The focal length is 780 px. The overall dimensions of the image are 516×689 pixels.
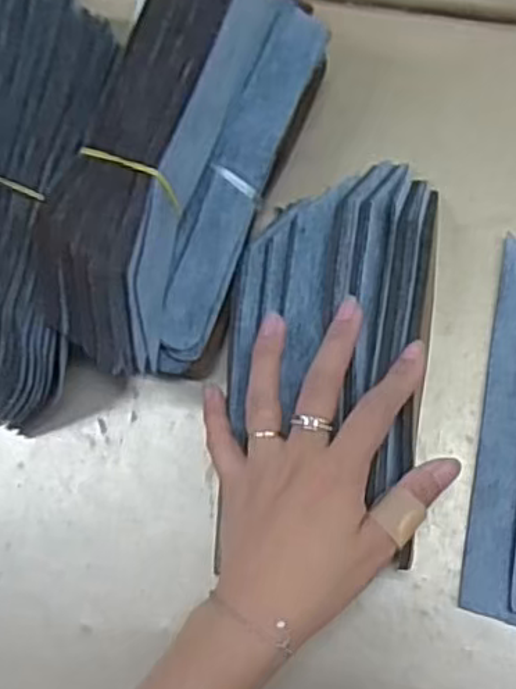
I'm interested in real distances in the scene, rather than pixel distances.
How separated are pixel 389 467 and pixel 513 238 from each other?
147mm

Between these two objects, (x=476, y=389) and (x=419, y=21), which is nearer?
(x=476, y=389)

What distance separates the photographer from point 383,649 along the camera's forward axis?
0.39m

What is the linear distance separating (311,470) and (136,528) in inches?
5.04

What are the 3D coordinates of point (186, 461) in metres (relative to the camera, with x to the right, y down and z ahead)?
(-0.039, 0.067, 0.441)

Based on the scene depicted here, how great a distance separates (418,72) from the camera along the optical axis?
18.38 inches

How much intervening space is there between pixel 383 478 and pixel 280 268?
12.2 centimetres

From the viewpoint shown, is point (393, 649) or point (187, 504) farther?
point (187, 504)

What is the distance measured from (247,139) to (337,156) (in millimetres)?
60

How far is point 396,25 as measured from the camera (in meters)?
0.47

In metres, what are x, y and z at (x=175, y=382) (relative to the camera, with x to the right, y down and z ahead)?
(-0.044, 0.024, 0.451)

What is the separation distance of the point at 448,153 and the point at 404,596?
245 mm

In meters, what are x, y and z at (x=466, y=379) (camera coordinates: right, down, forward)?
(0.114, 0.019, 0.420)

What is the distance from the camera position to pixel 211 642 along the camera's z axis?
33.2cm

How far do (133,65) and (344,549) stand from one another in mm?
247

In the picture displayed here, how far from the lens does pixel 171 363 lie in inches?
16.99

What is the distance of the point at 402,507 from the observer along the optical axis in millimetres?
355

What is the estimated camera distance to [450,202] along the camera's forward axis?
44.6 cm

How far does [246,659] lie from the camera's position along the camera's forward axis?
0.32 m

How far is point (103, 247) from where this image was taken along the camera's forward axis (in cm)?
38.9
